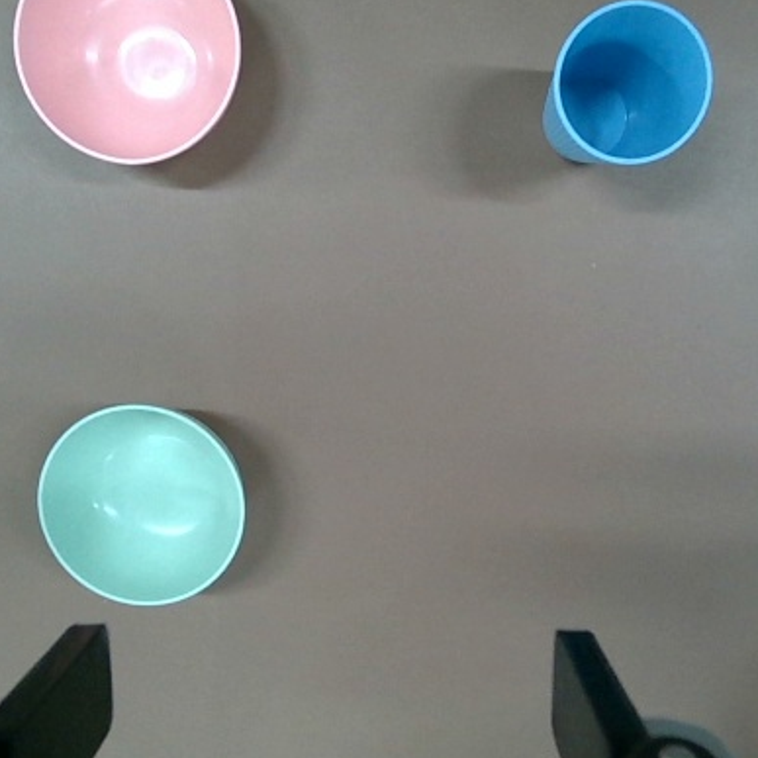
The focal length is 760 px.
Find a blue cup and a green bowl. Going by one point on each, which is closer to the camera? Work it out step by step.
Blue cup: pixel (633, 75), depth: about 45.9 cm
Green bowl: pixel (142, 494), depth: about 53.5 cm
Depths: 45.9 < 53.5
Closer: blue cup
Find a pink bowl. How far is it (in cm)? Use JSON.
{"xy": [124, 24], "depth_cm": 48.0}
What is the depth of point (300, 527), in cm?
54.5
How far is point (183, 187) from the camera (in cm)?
51.0
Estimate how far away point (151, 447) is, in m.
0.53
